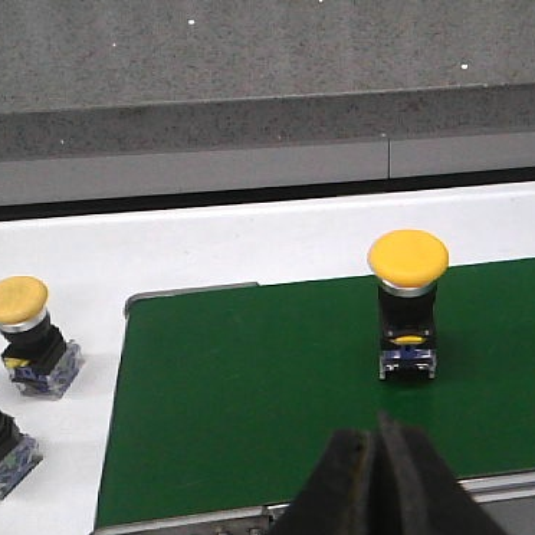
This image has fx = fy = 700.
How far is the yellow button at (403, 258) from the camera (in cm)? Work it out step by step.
Actual span ≈ 3.7 cm
Edge pixels: (368, 258), (447, 258)
Apparent span = 447 - 368 = 79 px
Depth = focal length · actual span / apparent span = 700 · 3.7 / 79 = 32.8 cm
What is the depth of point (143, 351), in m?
0.391
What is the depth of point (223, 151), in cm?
57.6
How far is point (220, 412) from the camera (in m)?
0.361
